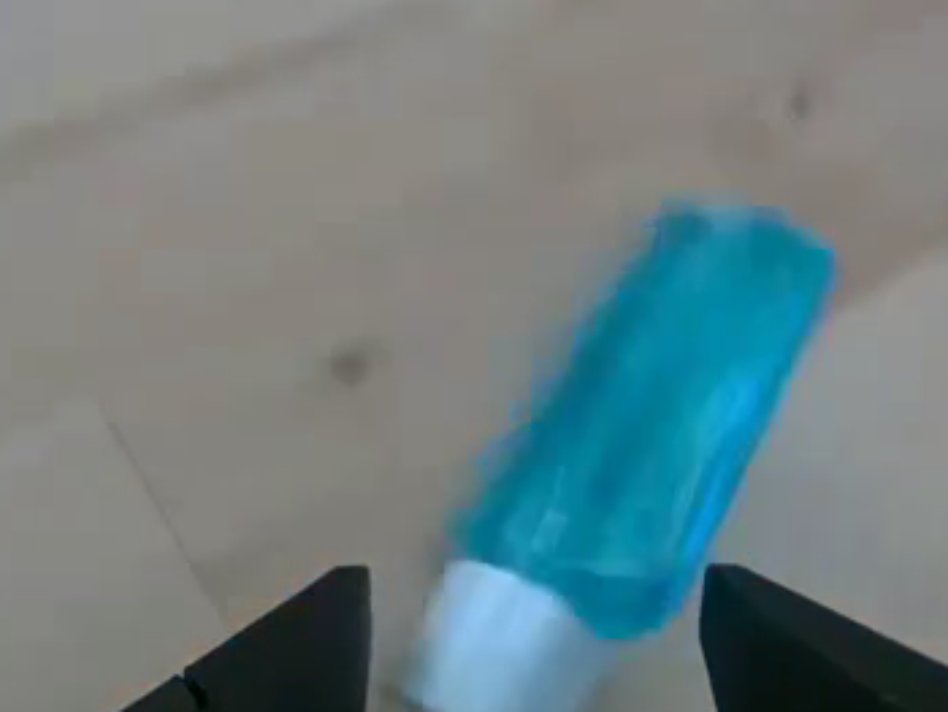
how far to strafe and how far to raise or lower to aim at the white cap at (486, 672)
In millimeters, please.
6 millimetres left / 12 millimetres down
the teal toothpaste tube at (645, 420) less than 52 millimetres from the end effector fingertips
yes
